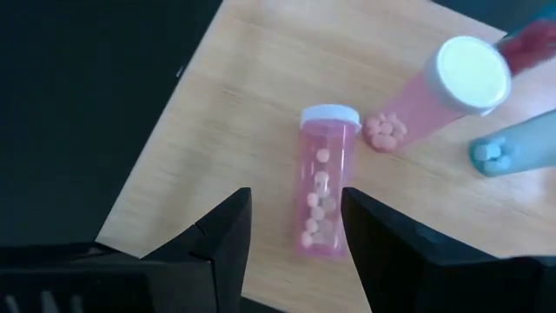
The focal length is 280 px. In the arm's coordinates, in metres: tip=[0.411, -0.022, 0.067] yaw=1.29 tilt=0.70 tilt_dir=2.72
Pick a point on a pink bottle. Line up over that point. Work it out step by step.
Pink bottle: pixel (331, 126)
Where the gripper would land: (289, 214)
Offset right in the image: about 0.019 m
Offset up in the image: about 0.040 m
Image right, in the arm's axes = (cos(yaw), sin(yaw)) = (cos(1.29), sin(1.29)) = (0.277, 0.961)
Image up, in the arm's axes = (-sin(yaw), cos(yaw)) = (-0.961, 0.277)
Move = offset right * image right + offset up * image up = 0.019 * (0.277, 0.961) + 0.040 * (-0.961, 0.277) = (-0.033, 0.029) m
Target = tip + move = (0.411, -0.022) + (-0.033, 0.029) = (0.378, 0.007) m
Length of the move = sqrt((-0.033)^2 + 0.029^2) = 0.044 m
Lined up already (within 0.02 m)? 0.044 >= 0.02, so no
